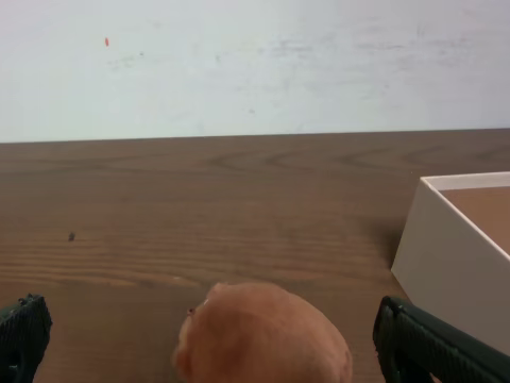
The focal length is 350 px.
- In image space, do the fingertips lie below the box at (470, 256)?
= yes
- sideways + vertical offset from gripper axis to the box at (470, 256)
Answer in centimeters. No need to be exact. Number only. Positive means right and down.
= 18, 7
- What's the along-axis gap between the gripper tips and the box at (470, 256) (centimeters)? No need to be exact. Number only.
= 12
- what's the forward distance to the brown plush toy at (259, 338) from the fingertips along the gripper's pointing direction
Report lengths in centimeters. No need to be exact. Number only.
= 6
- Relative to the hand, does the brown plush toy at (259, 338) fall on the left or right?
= right
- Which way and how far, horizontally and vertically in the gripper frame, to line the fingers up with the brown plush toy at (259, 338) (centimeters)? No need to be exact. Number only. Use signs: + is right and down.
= 3, 8
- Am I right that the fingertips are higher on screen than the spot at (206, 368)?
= yes
